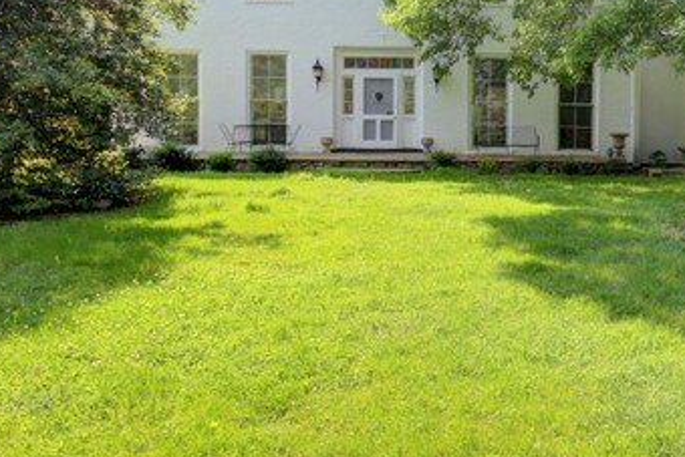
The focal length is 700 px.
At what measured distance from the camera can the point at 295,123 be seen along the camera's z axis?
16227 mm

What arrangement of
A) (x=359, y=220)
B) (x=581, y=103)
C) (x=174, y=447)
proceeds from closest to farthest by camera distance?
(x=174, y=447) < (x=359, y=220) < (x=581, y=103)

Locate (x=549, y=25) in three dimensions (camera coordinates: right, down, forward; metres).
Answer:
(3.54, -3.47, 11.19)

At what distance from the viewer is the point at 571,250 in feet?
21.1

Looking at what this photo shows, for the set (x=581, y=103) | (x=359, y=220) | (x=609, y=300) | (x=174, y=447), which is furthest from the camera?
(x=581, y=103)

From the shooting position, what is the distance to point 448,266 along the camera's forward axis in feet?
19.6

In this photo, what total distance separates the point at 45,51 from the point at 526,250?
666 cm

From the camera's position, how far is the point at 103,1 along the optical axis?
10.1 metres

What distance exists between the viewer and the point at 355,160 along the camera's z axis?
597 inches

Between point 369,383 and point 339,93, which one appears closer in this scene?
point 369,383

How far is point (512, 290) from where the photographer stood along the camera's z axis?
205 inches

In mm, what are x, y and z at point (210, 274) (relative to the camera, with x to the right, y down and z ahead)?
(-1011, 333, 6030)

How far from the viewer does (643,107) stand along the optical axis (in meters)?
15.6

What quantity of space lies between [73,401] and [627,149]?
1402cm

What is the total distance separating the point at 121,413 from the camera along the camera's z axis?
141 inches

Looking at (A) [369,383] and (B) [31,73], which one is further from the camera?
(B) [31,73]

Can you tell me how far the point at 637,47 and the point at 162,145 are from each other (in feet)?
31.9

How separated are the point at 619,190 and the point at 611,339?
775 centimetres

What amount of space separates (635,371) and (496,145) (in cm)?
1264

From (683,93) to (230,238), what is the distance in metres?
12.9

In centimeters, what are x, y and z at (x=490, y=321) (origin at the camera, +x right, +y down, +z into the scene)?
(98, 59, 456)

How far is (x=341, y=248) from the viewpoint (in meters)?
6.78

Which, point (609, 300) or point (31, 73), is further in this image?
point (31, 73)
